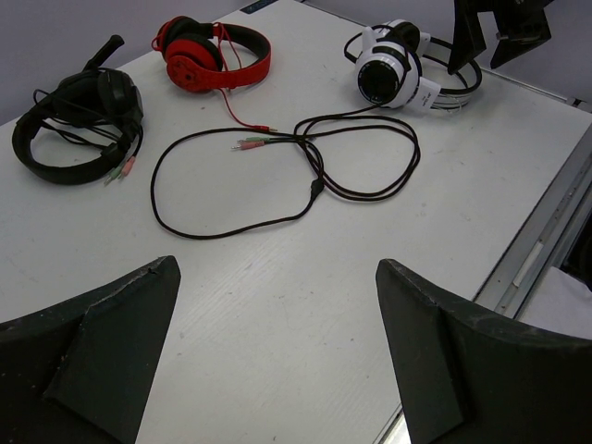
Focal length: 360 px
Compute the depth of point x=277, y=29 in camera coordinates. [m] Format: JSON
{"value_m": 0.734}
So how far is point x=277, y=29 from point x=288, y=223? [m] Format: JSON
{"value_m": 0.486}
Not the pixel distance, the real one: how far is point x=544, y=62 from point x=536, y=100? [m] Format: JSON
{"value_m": 0.090}
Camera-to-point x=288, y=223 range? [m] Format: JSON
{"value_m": 0.454}
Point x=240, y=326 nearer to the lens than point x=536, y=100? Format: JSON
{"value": true}
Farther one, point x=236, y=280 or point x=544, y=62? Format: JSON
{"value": "point x=544, y=62"}
